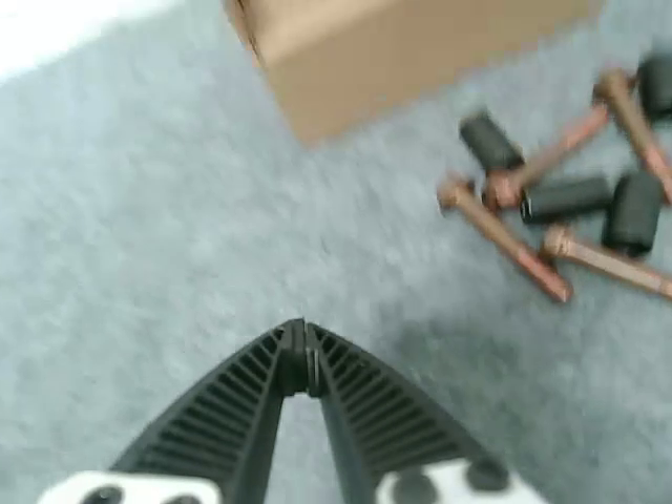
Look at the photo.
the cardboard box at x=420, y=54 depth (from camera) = 246 mm.
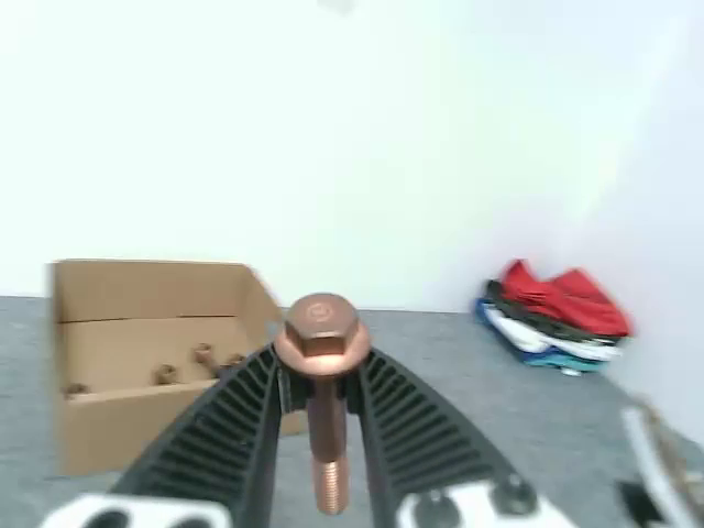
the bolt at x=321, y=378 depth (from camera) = 105 mm.
